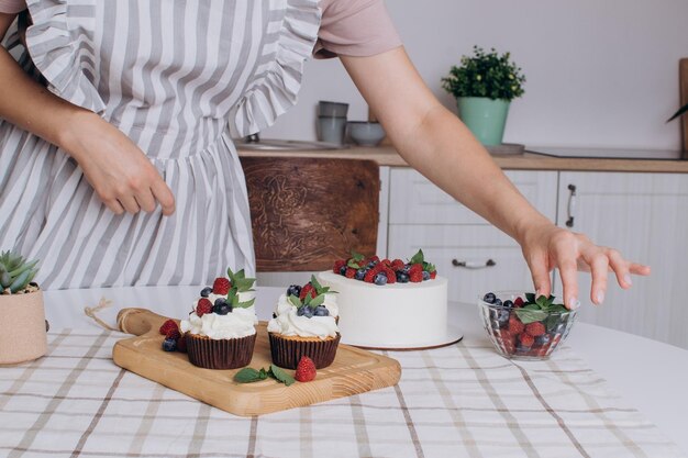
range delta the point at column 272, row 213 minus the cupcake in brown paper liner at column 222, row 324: 73 cm
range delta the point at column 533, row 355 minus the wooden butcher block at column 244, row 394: 23 cm
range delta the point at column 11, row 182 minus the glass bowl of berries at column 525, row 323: 42 cm
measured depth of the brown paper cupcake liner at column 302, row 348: 154 cm
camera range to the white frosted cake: 170 cm
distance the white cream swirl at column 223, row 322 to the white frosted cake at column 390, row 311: 25 cm
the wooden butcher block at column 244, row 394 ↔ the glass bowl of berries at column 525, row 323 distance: 38 cm
